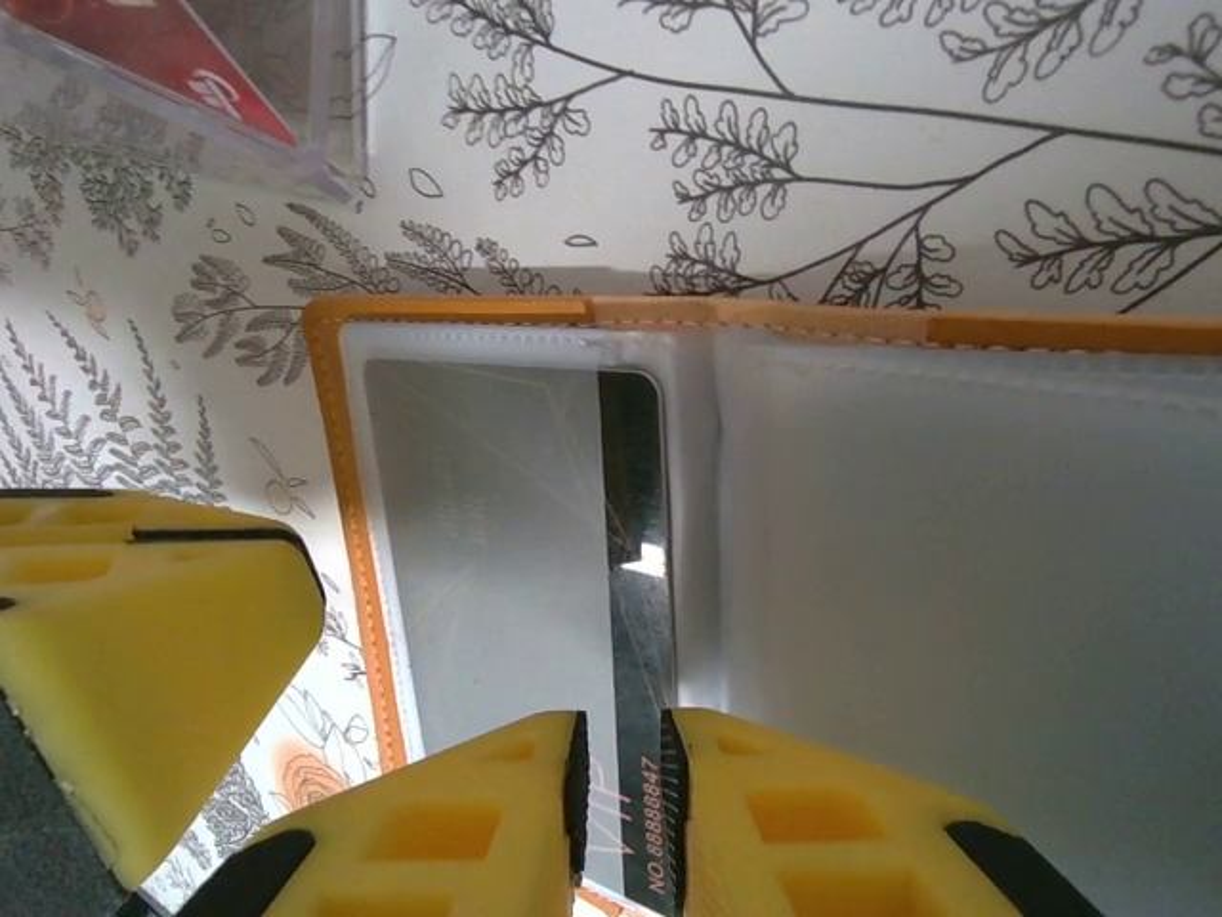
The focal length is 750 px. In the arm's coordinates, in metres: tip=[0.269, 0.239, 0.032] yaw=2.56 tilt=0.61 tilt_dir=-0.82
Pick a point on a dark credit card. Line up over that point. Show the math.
Dark credit card: at (632, 535)
Going straight down, the gripper lands at: (671, 695)
Offset right in the image: about -0.005 m
Offset up in the image: about 0.023 m
Image right, in the arm's axes = (cos(yaw), sin(yaw)) = (cos(2.56), sin(2.56)) = (-0.836, 0.549)
Image up, in the arm's axes = (-sin(yaw), cos(yaw)) = (-0.549, -0.836)
Move = offset right * image right + offset up * image up = -0.005 * (-0.836, 0.549) + 0.023 * (-0.549, -0.836) = (-0.008, -0.022) m
Goal = tip + move = (0.269, 0.239) + (-0.008, -0.022) = (0.261, 0.217) m
Length of the move = sqrt((-0.008)^2 + (-0.022)^2) = 0.023 m
Lined up before the move (within 0.02 m)? 0.023 >= 0.02, so no
